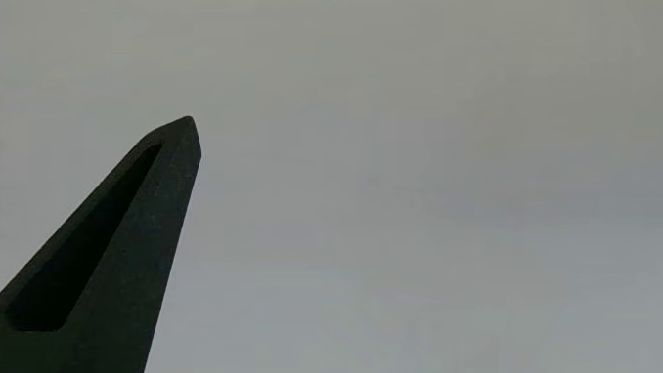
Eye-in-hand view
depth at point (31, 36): 18.8 inches
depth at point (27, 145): 15.7 inches
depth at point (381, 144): 15.4 inches
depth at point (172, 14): 19.5 inches
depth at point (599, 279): 12.6 inches
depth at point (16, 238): 13.8 inches
